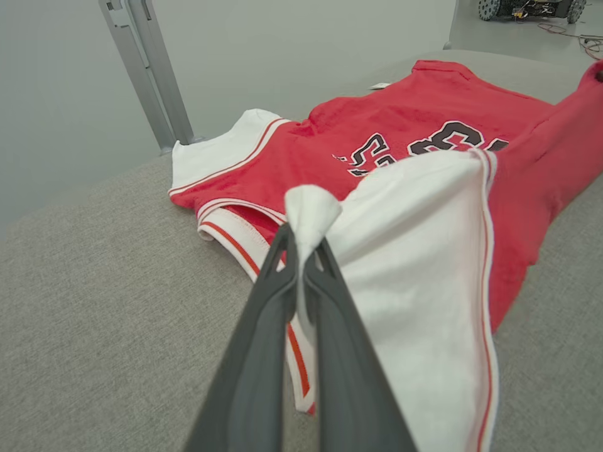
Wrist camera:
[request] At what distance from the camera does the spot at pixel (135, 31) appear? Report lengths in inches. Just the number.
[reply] 19.5
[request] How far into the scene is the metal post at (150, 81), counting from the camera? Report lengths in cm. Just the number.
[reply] 55.2
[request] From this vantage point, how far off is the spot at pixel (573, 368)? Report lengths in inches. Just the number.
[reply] 6.4
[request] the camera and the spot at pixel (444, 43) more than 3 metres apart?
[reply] No
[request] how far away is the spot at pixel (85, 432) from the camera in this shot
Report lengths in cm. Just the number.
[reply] 14.4
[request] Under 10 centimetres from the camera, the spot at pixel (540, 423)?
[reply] No
